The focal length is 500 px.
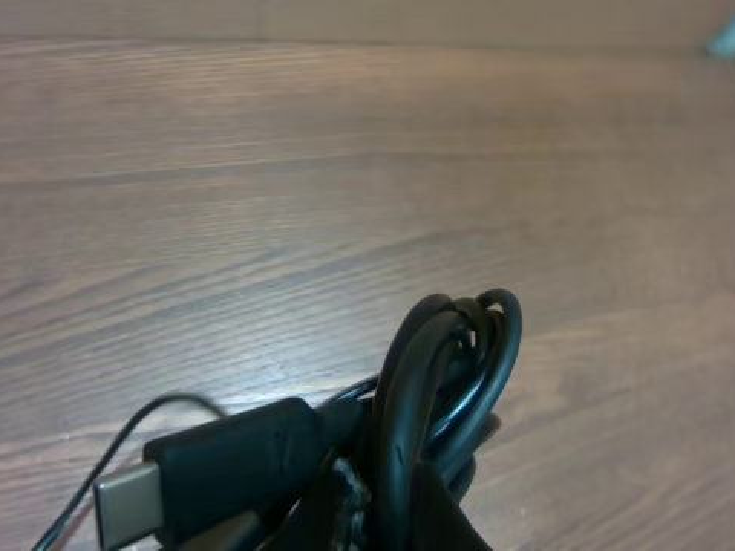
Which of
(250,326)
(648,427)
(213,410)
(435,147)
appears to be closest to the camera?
(213,410)

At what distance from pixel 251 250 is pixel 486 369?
1.160 feet

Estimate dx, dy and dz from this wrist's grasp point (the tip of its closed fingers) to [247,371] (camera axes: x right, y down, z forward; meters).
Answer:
(-0.098, 0.042, 0.302)

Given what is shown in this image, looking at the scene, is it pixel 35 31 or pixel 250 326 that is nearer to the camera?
pixel 250 326

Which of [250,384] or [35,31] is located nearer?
[250,384]

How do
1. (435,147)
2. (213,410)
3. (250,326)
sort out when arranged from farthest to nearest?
(435,147), (250,326), (213,410)

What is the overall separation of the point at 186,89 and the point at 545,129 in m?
0.408

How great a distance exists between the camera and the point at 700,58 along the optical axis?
29.51 inches

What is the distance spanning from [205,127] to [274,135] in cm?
6.5

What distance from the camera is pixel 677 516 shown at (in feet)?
1.396

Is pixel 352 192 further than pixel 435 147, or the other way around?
pixel 435 147

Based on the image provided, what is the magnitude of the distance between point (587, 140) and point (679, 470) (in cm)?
38.5

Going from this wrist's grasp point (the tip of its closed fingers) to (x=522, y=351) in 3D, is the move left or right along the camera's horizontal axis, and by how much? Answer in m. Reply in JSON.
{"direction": "right", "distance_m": 0.142}

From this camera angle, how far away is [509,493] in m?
0.401

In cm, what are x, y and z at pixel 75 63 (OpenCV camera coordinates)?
(-27.7, -20.2, 48.2)

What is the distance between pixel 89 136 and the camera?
0.453 metres

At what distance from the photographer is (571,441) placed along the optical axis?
433 millimetres

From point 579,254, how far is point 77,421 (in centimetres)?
48.0

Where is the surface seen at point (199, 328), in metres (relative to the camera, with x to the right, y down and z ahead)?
(-0.133, 0.042, 0.403)

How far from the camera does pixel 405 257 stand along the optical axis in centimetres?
47.4

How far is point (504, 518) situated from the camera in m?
0.393

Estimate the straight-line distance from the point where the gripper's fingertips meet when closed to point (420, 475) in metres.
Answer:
0.024

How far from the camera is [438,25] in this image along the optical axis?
1.936 ft

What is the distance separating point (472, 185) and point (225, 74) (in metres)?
0.282

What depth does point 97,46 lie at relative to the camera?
1.630ft

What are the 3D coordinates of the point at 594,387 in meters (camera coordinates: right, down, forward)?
(0.216, 0.107, 0.461)

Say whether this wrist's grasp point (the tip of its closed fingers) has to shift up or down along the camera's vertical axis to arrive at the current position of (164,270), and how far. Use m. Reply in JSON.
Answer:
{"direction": "up", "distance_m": 0.038}
